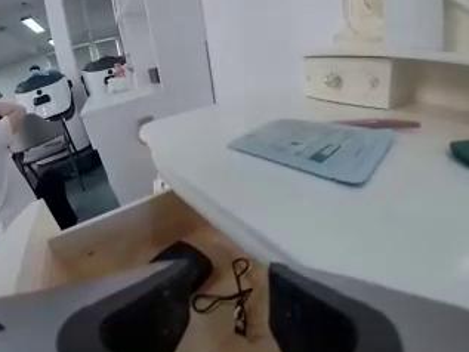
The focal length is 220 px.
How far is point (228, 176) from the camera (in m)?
0.19
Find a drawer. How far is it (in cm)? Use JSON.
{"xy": [373, 83], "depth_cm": 29.5}
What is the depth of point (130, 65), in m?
1.44
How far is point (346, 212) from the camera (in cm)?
13.2
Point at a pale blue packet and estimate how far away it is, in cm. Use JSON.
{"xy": [330, 151], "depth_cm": 19.5}
